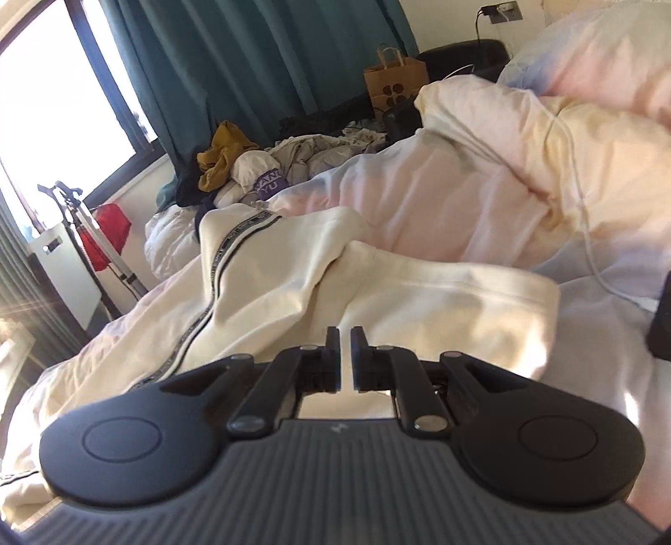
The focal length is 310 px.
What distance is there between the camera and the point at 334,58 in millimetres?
1395

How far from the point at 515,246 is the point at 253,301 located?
0.880 feet

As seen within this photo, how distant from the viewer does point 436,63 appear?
4.149 feet

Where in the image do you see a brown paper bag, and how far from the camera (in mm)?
(394, 80), 1254 mm

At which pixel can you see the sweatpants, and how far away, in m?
[294, 285], 0.295 m

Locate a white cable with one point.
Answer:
(583, 218)

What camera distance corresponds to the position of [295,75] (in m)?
1.335

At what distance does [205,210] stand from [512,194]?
0.956 m

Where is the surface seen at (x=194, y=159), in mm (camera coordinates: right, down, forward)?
(-618, -432, 1171)

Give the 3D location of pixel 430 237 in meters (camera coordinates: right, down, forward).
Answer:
(0.094, -0.025, 0.323)

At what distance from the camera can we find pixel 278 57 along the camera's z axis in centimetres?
128.7

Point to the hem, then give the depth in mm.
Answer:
[537, 302], 182 mm

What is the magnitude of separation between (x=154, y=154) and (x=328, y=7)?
1212mm

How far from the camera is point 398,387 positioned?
0.073 m

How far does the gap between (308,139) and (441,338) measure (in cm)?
97.6

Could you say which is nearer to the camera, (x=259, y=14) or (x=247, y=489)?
(x=247, y=489)

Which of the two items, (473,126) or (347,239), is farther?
(473,126)

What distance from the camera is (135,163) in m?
1.335

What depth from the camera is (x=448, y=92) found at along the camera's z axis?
0.520 metres

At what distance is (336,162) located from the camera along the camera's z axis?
1002 mm

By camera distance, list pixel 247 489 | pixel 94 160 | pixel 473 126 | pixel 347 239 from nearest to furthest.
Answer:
pixel 247 489 < pixel 347 239 < pixel 473 126 < pixel 94 160
